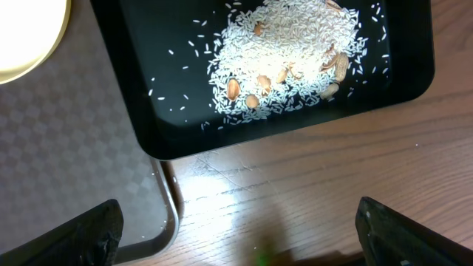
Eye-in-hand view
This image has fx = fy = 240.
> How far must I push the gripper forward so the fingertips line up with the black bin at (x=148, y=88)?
16.6 centimeters
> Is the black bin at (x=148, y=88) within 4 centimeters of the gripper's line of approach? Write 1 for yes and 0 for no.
0
